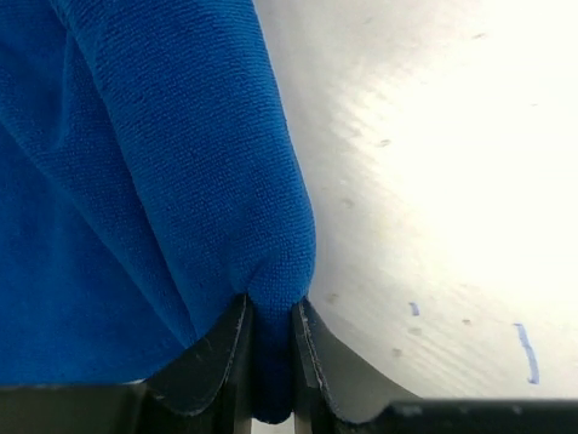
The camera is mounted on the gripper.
Operator: Using depth, how far is point (342, 296) from point (547, 238)?
Robot: 0.075 metres.
Operator: What depth would a depth sensor at the camera report for point (342, 296)?
Robot: 0.176 metres.
Operator: Which of point (18, 188) and point (196, 170) is the camera farther from?
Robot: Point (18, 188).
